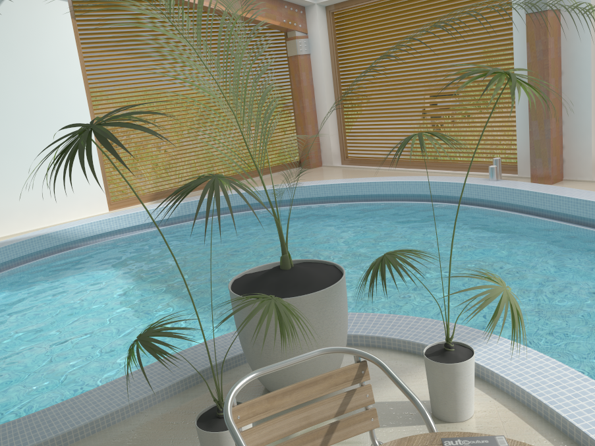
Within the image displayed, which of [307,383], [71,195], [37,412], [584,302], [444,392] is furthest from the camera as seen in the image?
[71,195]

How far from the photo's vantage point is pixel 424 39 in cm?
963

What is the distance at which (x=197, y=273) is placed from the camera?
21.7ft

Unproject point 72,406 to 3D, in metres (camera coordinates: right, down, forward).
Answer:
(-1.27, 1.03, 3.32)

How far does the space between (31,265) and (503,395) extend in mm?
6646

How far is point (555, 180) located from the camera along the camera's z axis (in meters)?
7.70

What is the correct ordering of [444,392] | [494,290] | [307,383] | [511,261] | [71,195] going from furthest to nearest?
[71,195], [511,261], [444,392], [494,290], [307,383]

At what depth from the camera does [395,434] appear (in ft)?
9.29

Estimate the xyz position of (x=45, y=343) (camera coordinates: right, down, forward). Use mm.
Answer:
(-2213, 1057, 5140)

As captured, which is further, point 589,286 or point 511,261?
point 511,261

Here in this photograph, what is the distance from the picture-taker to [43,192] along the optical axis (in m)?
8.81

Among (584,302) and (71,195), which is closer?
(584,302)

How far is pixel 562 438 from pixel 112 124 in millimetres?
2350

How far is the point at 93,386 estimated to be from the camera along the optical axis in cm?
425

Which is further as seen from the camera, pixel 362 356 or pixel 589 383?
pixel 589 383

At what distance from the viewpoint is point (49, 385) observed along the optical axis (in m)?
4.34

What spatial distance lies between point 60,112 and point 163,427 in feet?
22.8

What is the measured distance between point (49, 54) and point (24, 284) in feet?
12.0

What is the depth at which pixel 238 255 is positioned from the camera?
7122mm

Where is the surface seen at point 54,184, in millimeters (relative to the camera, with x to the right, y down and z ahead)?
(-821, -131, 1973)

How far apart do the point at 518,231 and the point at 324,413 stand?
523cm

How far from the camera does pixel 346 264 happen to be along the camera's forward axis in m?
6.28

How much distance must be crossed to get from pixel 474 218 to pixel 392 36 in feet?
13.8
